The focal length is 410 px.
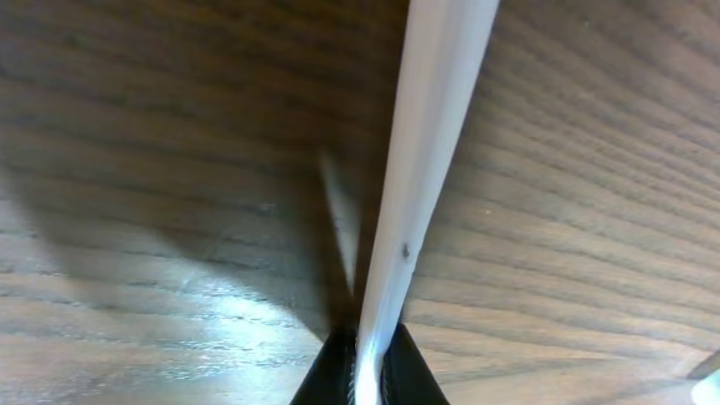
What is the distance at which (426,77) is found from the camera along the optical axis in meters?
0.061

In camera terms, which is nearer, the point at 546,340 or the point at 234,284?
the point at 234,284

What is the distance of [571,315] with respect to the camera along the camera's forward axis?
0.120 meters

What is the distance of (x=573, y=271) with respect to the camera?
0.345 ft

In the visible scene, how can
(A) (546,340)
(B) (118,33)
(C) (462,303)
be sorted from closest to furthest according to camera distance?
(B) (118,33) < (C) (462,303) < (A) (546,340)

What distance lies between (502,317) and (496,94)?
0.224 feet

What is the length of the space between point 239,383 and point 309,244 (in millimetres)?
48

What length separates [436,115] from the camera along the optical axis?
0.064 meters

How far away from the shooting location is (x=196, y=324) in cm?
8.3

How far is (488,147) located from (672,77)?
36 mm

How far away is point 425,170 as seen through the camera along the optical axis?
0.071m

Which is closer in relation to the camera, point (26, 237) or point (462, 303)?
point (26, 237)

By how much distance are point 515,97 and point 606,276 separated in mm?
70

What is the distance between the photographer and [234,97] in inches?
2.23

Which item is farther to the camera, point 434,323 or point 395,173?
point 434,323

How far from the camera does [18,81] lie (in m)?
0.049

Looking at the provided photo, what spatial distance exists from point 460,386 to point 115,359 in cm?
10.0

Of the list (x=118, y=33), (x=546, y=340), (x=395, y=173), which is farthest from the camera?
(x=546, y=340)

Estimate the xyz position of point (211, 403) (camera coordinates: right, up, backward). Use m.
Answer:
(-0.038, -0.051, -0.102)

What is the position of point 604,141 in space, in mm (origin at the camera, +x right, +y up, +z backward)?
(48, 12, -79)

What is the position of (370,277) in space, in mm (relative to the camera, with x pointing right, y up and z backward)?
(2, -16, -87)

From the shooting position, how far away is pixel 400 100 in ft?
0.207

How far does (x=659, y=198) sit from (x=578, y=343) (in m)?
0.060
